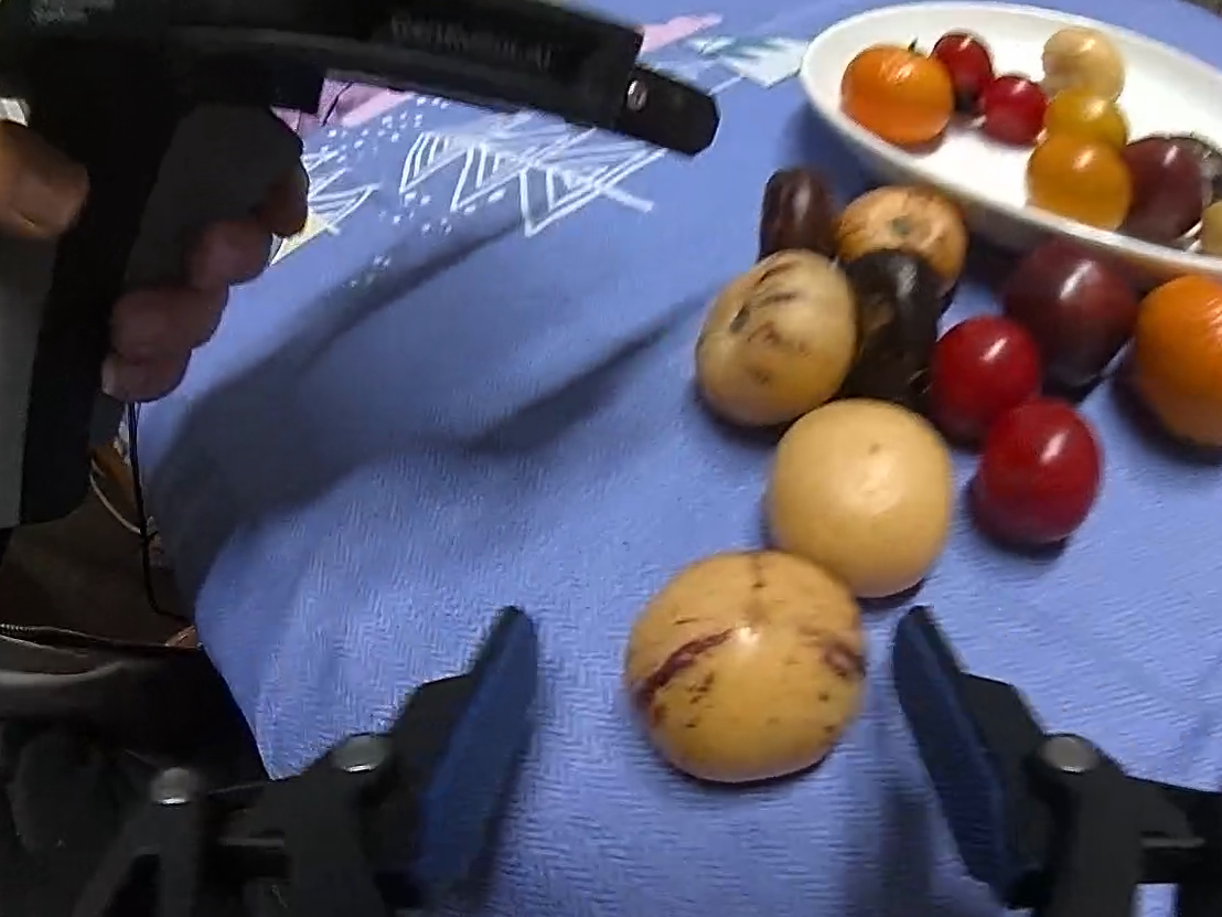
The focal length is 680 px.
### Which side border of the image, left or right, has more space between it and the white plate @ (1172, 89)?
Options: left | right
left

### Switching sharp focus from the small tan fruit @ (743, 662) to the dark brown fruit @ (799, 214), should the focus distance move nearer or farther?
Options: farther | nearer
farther

